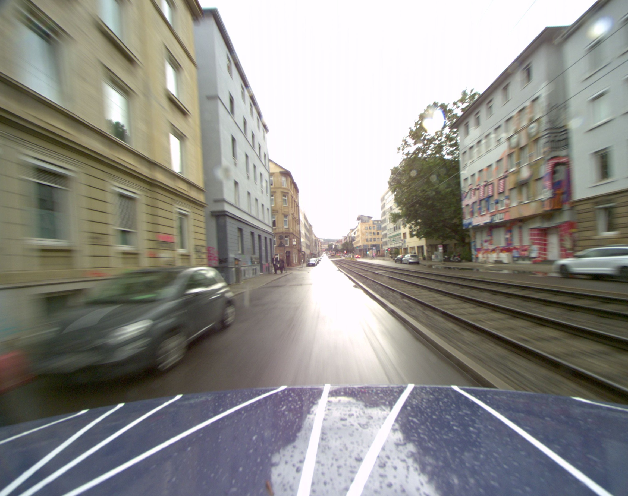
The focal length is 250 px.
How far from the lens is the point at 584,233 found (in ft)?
48.8

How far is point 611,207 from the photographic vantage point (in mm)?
13526

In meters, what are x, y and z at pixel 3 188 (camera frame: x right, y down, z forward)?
(-6.14, -1.16, 5.35)

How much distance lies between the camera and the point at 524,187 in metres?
21.1

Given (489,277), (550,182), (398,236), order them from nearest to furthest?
(489,277) < (550,182) < (398,236)

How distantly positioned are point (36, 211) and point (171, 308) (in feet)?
16.3

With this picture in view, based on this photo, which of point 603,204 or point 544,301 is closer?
point 544,301

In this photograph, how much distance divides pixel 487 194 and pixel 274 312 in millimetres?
27815

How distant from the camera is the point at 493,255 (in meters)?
25.8

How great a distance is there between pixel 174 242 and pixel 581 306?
14.0 metres

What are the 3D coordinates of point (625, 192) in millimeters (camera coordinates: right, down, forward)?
(16940, -2977, 12659)

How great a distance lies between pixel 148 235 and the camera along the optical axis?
9.31 meters

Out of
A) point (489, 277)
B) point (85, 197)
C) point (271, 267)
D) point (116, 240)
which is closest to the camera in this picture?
point (85, 197)

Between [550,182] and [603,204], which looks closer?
[603,204]

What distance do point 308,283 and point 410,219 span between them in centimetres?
2886

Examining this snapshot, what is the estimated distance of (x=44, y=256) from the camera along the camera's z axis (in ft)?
19.6

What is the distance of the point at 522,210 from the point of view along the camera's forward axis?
21112mm

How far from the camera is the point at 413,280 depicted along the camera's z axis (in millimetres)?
14985

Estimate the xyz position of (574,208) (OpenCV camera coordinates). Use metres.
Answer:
(19.78, -3.00, 17.83)

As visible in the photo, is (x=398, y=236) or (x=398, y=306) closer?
(x=398, y=306)

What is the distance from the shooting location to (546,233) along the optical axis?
808 inches

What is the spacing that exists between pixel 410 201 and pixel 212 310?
3199 centimetres

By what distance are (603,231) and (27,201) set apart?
82.8ft
